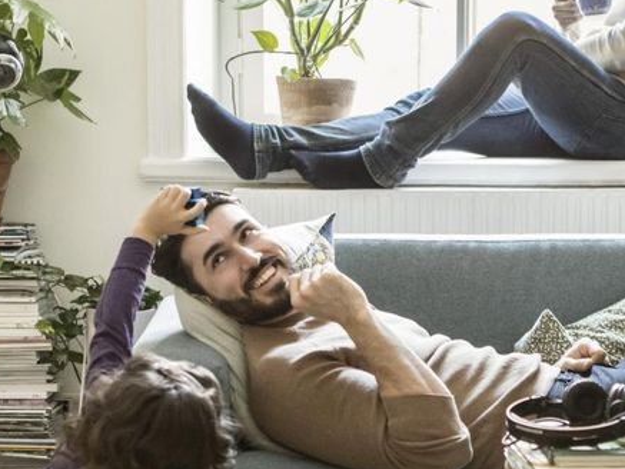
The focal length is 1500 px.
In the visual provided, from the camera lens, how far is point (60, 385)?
3978mm

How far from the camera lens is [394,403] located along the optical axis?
2400 millimetres

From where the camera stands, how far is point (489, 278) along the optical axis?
3.15m

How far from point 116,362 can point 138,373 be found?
1.08ft

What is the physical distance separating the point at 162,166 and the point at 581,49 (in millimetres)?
1114

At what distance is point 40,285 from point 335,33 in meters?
1.03

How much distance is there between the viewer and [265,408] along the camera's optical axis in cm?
260

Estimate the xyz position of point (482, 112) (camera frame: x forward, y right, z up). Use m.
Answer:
(3.63, 0.41, 0.30)

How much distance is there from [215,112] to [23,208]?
2.27 ft

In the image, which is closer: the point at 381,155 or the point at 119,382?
the point at 119,382

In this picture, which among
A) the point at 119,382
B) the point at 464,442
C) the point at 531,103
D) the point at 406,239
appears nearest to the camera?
the point at 119,382

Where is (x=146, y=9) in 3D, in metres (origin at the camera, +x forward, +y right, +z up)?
(3.91, -0.42, 0.58)

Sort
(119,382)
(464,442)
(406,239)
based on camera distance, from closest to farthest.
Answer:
(119,382)
(464,442)
(406,239)

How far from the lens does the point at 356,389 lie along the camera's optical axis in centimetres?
247

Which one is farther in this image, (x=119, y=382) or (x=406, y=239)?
(x=406, y=239)

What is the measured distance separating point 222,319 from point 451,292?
629mm

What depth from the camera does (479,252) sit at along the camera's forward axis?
3.17 metres

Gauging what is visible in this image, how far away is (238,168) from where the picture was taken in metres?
3.67

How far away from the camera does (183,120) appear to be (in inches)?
155

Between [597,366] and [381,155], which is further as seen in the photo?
[381,155]

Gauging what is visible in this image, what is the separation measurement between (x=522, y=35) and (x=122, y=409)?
1932 millimetres

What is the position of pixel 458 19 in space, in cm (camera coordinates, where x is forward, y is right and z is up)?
(433, 42, 63)

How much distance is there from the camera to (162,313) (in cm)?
302
